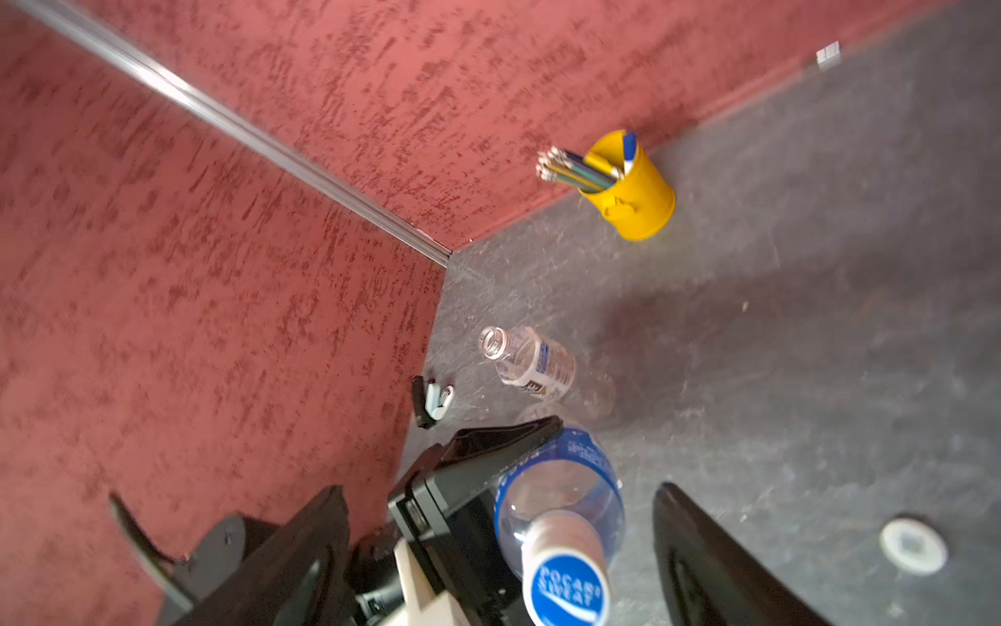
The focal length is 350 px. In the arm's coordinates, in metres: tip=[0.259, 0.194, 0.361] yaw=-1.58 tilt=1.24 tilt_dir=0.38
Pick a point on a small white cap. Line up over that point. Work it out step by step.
Small white cap: at (564, 583)
Going straight down, the gripper lands at: (805, 550)
Error right in the image ~ -0.012 m
Error up in the image ~ -0.017 m
Image right, in the arm's axes = (cos(yaw), sin(yaw)) = (cos(-1.58), sin(-1.58)) = (-0.009, -1.000)
Image up, in the arm's axes = (-sin(yaw), cos(yaw)) = (1.000, -0.009)
Move = error right * image right + error up * image up = -0.012 * (-0.009, -1.000) + (-0.017) * (1.000, -0.009) = (-0.017, 0.012) m
Goal = tip + move = (0.259, 0.194) + (-0.017, 0.012) = (0.242, 0.206) m
Length of the move = sqrt((-0.017)**2 + 0.012**2) = 0.021 m
Lined up before the move (within 0.02 m)? 0.021 >= 0.02, so no
